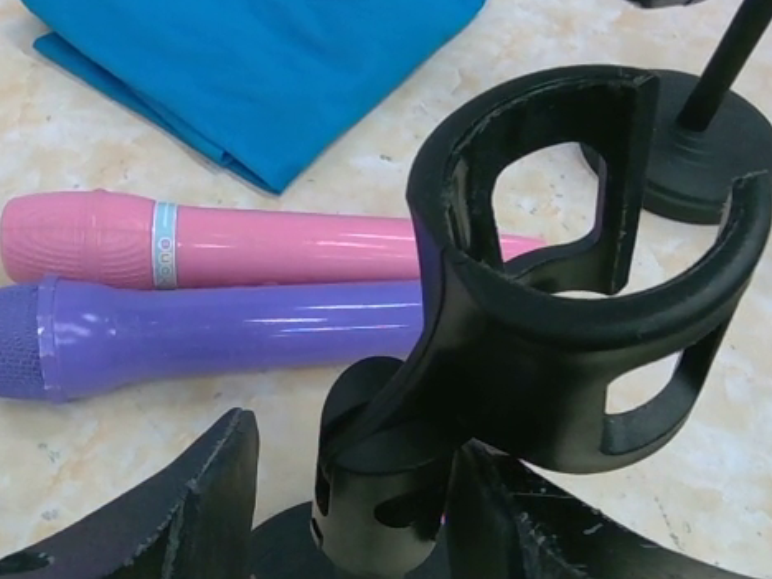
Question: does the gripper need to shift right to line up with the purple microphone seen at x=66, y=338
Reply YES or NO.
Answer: NO

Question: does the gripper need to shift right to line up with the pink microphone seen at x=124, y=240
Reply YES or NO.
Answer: NO

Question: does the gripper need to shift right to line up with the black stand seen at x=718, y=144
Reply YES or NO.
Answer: YES

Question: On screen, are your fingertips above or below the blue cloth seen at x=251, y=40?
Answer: below

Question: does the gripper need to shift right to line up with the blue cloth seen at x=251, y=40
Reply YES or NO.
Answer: NO

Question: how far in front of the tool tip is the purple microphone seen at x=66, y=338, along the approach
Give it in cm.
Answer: 8.3 cm

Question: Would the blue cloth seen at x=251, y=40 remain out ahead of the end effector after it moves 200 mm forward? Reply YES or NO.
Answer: YES

